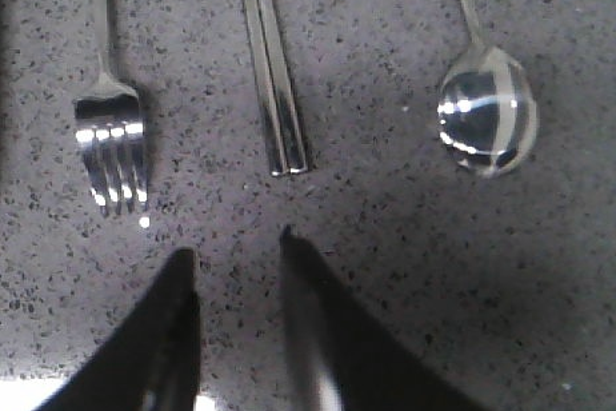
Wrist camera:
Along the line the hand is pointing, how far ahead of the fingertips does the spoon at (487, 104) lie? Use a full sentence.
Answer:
The spoon at (487, 104) lies ahead of the gripper tips, along the gripper axis, by 132 mm.
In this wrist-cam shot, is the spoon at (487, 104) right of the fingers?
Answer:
Yes.
